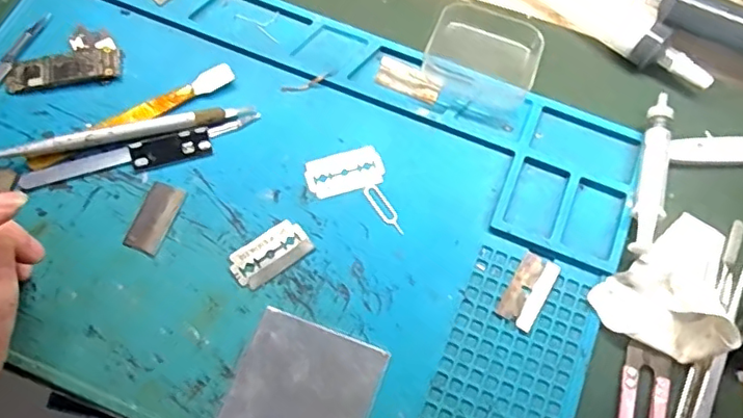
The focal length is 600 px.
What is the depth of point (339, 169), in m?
0.330
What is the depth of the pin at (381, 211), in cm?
32.7
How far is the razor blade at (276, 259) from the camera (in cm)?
31.6
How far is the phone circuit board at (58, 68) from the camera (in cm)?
34.5
